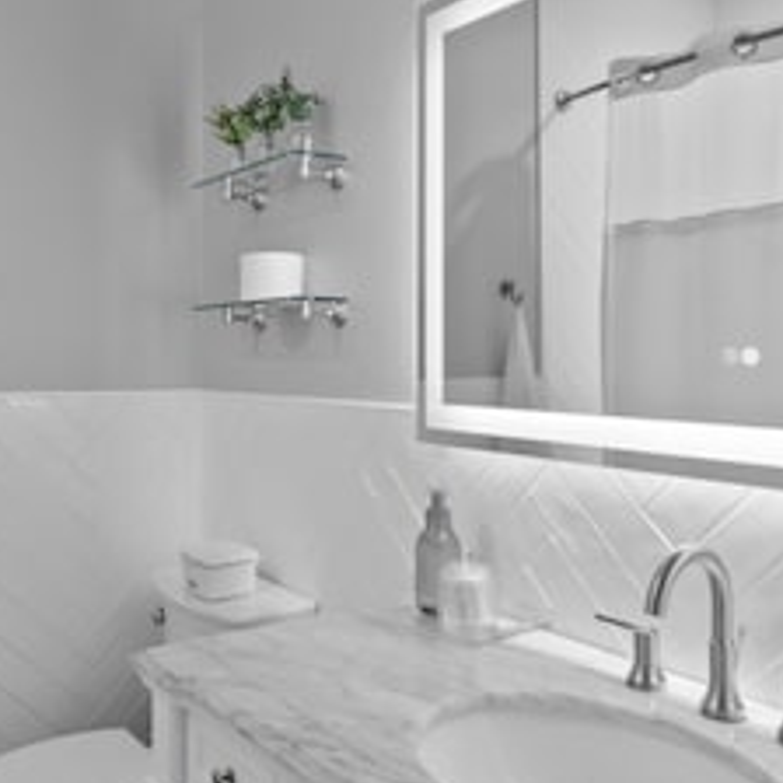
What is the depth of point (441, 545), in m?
1.461
